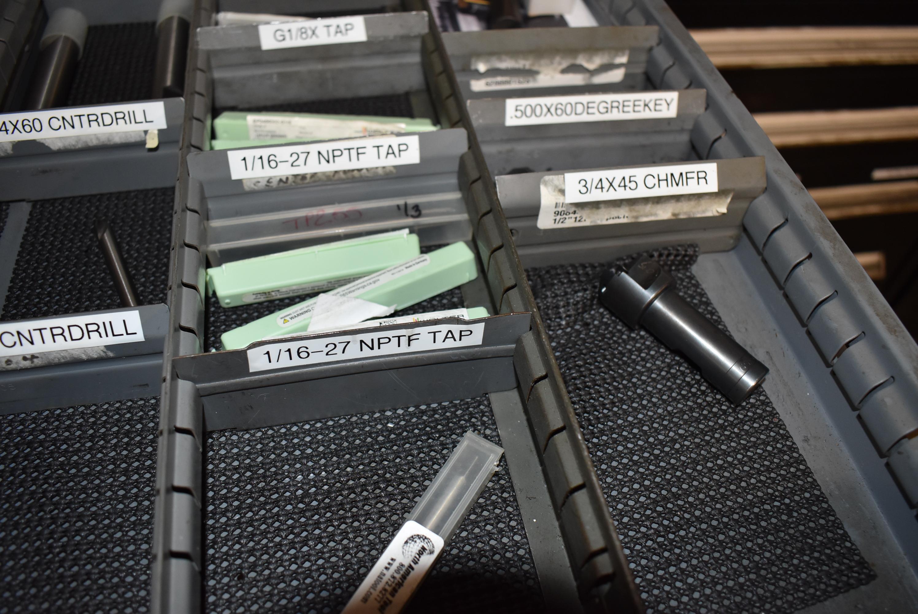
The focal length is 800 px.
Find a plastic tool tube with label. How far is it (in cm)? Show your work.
Pixel: (371, 289)
Edges: (222, 341), (474, 258)
Span in pixels = sqrt((474 - 222)^2 + (341 - 258)^2) = 265 px
Physical span ≈ 11.5 cm
Depth = focal length * physical span / span in pixels = 800 * 11.5 / 265 = 34.7 cm
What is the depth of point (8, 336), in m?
0.30
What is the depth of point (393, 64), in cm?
45.1
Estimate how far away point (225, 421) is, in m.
0.31
